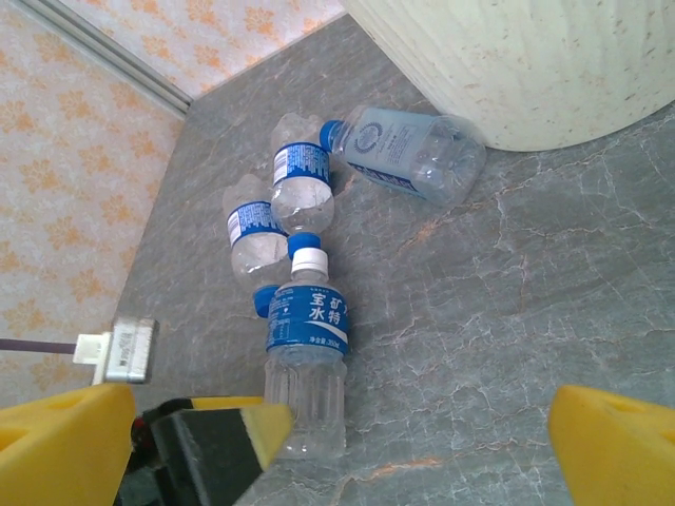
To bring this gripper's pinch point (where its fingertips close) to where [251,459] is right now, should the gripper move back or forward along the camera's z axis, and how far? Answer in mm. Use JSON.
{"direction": "forward", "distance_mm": 128}

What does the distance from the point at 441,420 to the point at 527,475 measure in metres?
0.059

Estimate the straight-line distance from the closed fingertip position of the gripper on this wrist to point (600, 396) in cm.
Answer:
5.4

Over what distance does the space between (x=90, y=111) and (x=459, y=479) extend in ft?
2.603

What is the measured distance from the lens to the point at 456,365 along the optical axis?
0.278 metres

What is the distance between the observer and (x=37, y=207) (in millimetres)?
645

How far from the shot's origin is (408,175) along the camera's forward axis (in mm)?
301

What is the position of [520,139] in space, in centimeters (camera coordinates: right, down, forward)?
(12.7, -7.8, 29.1)

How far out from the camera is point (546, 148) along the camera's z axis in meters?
0.291

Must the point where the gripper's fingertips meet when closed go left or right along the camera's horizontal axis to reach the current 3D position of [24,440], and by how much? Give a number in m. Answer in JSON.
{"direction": "left", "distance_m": 0.051}

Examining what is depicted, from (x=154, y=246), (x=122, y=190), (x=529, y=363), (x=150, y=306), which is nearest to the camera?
(x=529, y=363)

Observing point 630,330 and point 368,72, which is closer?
point 630,330

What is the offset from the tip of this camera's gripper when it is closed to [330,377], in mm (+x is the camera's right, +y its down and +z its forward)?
(-8, 56, 199)

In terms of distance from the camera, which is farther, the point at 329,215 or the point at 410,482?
the point at 329,215

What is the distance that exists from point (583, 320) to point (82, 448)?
252mm

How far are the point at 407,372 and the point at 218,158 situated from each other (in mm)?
462

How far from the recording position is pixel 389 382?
0.305m

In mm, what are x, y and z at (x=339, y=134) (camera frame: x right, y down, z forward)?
(-3, -106, 380)

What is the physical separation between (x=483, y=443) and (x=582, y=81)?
0.219 metres

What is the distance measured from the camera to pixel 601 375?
22.5cm

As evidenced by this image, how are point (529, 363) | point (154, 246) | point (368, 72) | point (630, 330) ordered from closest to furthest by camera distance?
1. point (630, 330)
2. point (529, 363)
3. point (368, 72)
4. point (154, 246)

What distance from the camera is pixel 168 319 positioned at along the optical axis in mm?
538

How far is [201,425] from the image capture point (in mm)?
217

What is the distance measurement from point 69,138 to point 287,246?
533 mm

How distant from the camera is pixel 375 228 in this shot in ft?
1.216

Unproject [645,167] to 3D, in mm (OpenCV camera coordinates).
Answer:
(187, -51, 250)

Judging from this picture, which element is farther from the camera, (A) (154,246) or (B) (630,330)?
(A) (154,246)
